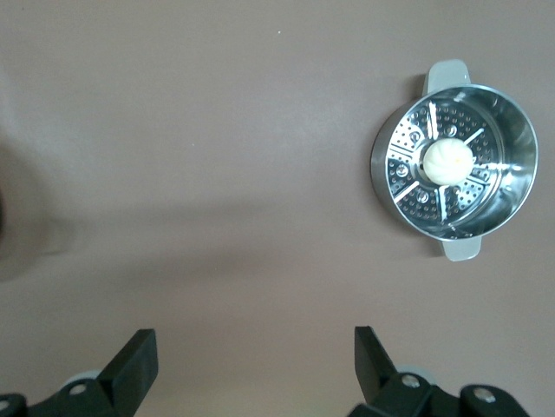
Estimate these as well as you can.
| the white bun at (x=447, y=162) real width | 0.08m. |
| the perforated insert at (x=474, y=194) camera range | 0.58m. |
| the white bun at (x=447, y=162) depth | 0.53m. |
